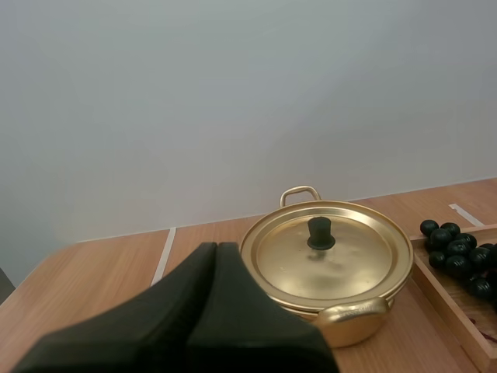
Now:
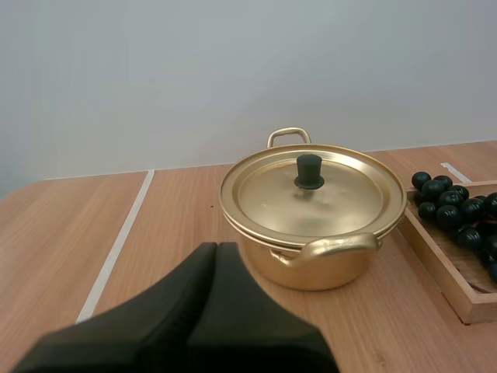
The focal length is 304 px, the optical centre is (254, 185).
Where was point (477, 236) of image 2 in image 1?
[487, 286]
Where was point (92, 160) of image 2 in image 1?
[119, 222]
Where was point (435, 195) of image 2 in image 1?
[444, 243]
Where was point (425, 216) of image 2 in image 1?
[435, 265]
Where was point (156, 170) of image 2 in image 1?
[177, 228]
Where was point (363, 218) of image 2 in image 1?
[373, 277]
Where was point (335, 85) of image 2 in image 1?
[339, 140]
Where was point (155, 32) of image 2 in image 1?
[173, 108]
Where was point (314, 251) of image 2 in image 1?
[329, 317]
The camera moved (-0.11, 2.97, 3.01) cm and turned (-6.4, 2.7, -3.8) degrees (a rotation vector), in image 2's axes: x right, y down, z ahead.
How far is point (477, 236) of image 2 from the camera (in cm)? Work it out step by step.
Match in image 1: (487, 286)
Lens distortion: small
Corrected for the turn = (487, 286) rotated by (6.4, -2.7, 3.8) degrees = (453, 260)
Parallax in x = 453 − 477 = -24 px
Pixels from centre = 453 − 254 = 199 px
Depth = (focal length × move right − pixels from centre × move ahead) ÷ parallax = (304 × (-0.11) − 199 × 3.01) ÷ (-24) = (-33.44 − 598.99) ÷ (-24) = -632.43 ÷ (-24) = 26.4 cm
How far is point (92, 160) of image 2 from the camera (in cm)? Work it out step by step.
Match in image 1: (119, 222)
Lens distortion: small
Corrected for the turn = (119, 222) rotated by (6.4, -2.7, 3.8) degrees = (101, 179)
Parallax in y = 179 − 160 = 19 px
Pixels from centre = 179 − 185 = -6 px
Depth = (focal length × move down − pixels from centre × move ahead) ÷ parallax = (304 × 2.97 − (-6) × 3.01) ÷ 19 = (902.88 − (-18.06)) ÷ 19 = 920.94 ÷ 19 = 48.5 cm
